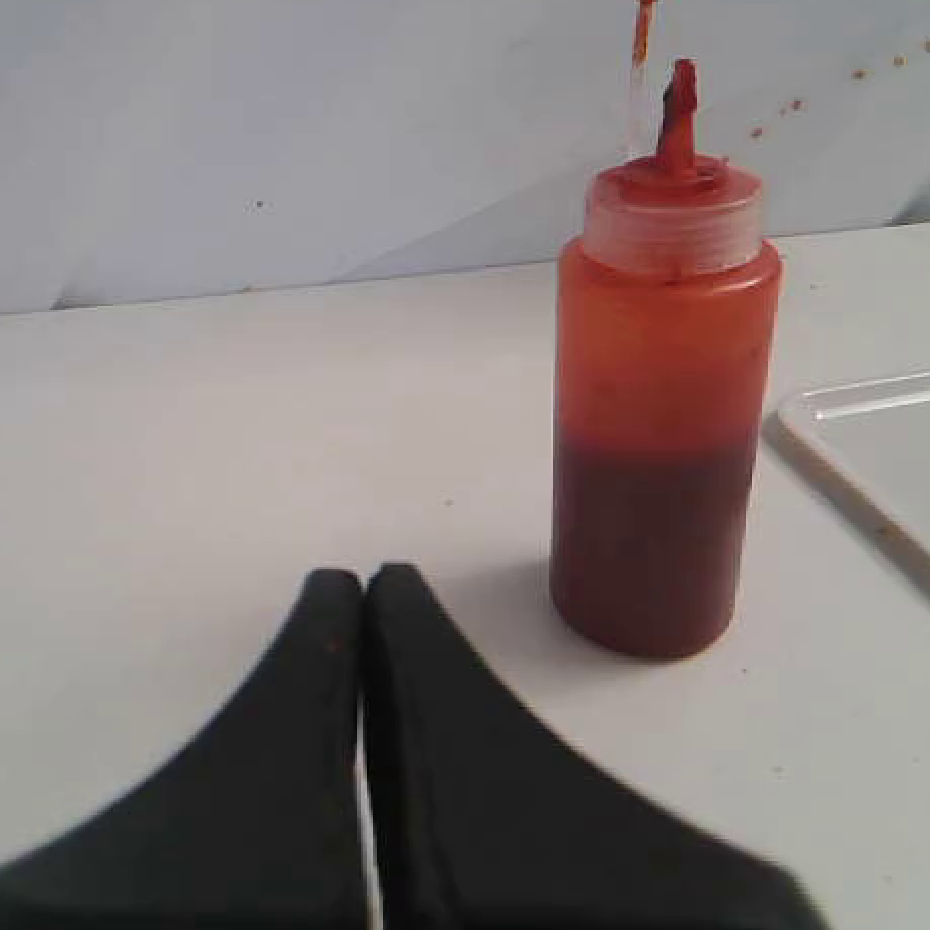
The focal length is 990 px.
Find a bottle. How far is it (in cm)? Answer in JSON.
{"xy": [663, 377], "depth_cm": 31.4}
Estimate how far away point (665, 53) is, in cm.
64.4
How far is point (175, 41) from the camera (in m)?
0.601
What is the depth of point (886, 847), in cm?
29.4
